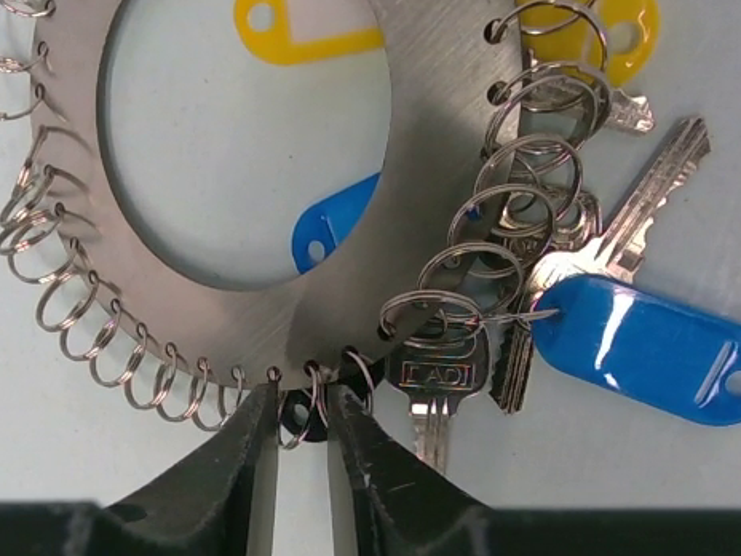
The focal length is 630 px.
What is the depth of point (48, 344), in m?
0.206
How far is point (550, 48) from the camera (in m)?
0.123
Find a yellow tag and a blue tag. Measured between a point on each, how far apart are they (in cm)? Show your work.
Yellow tag: at (302, 10), depth ≈ 14.5 cm
Blue tag: at (657, 350), depth ≈ 12.9 cm
Difference across the image ≈ 10.8 cm
Depth difference = 14.5 - 12.9 = 1.6 cm
Total distance = sqrt(difference across the image^2 + depth difference^2) = sqrt(10.8^2 + 1.6^2) = 10.9 cm
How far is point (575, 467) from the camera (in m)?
0.147
